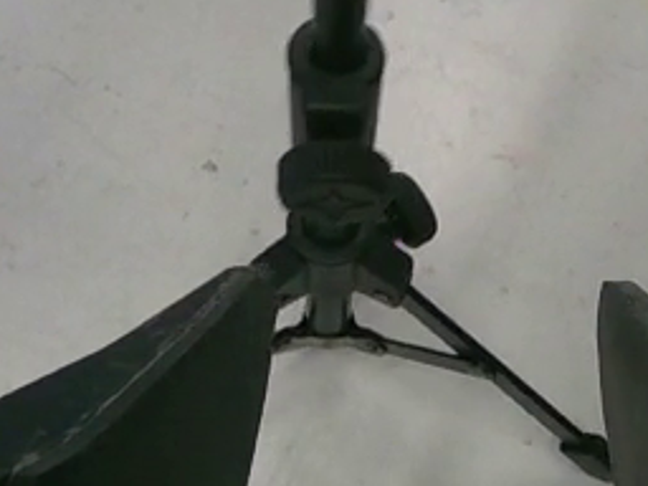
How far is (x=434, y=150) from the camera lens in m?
0.368

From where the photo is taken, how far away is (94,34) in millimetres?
392

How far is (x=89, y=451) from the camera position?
0.288 ft

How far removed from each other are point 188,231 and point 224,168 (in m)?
0.027

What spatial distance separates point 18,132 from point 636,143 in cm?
22.8

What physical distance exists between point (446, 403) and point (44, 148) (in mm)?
171

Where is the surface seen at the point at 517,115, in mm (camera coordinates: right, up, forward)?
(74, 49, 373)

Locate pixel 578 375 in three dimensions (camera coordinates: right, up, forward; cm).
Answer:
(8.6, -4.5, 33.2)

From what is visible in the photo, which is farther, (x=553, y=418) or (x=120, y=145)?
(x=120, y=145)

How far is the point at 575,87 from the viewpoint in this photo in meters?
0.377

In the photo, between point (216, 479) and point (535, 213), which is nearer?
point (216, 479)

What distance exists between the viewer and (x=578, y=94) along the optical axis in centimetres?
37.6

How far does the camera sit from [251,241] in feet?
1.166

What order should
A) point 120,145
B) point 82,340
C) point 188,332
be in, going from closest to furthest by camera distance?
point 188,332, point 82,340, point 120,145

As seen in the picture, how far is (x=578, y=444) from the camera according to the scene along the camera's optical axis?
314mm

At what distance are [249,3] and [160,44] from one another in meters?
0.038

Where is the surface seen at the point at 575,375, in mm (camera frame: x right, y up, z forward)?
(85, -45, 332)

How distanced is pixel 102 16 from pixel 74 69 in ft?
0.084

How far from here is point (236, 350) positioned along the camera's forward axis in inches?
5.39

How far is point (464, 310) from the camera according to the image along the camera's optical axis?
343 mm

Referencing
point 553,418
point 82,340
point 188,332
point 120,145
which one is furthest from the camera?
point 120,145

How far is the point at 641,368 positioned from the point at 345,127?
93mm

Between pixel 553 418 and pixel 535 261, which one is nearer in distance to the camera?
pixel 553 418
